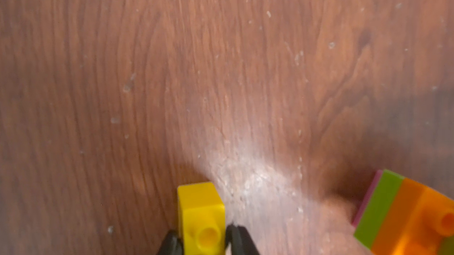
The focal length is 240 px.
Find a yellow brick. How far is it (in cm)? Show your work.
Pixel: (202, 220)
Endpoints: (181, 239), (225, 238)
Apparent size = √((225 − 181)² + (239 − 238)²) = 44 px
Actual size ≈ 1.5 cm
Depth = focal length × actual size ÷ apparent size = 240 × 1.5 ÷ 44 = 8.2 cm
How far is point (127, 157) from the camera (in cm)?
9.6
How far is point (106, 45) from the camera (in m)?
0.090
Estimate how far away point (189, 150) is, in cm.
10.2
